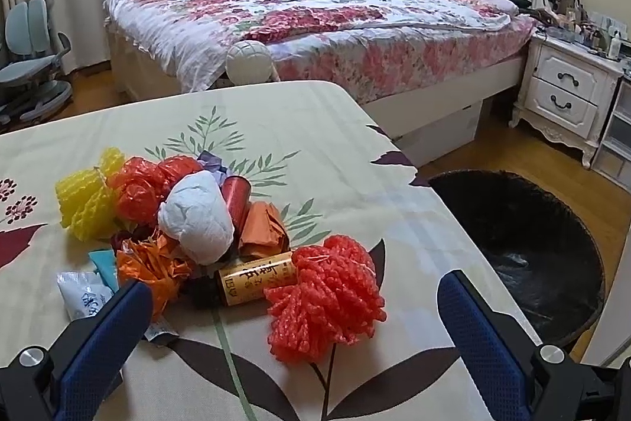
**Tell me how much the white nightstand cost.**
I can't tell the nightstand's price from a photo.

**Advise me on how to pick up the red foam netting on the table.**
Pinch it gently around its bunched middle.

**Before the grasp: does the white crumpled bag at (195, 216) fit within a 3cm grip aperture? Write 1 for yes and 0 for no.**
0

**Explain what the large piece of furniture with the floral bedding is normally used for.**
It is a bed, normally used for sleeping or resting.

**Given the orange-red plastic bag at (142, 190) and the black bag at (526, 255), return the one closer to the camera.**
The orange-red plastic bag.

